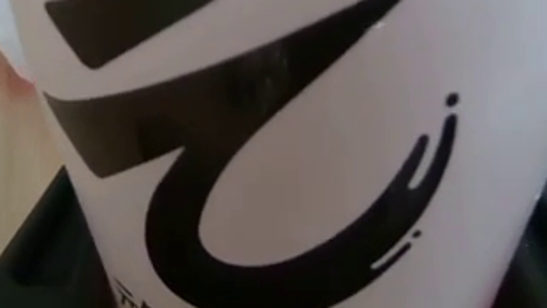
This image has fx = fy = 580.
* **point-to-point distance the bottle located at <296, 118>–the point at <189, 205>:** 0.6 inches
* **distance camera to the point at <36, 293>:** 3.0 inches
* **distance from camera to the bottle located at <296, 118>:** 2.2 inches
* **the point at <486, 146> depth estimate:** 2.4 inches
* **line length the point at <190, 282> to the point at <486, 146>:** 1.5 inches
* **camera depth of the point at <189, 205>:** 2.5 inches
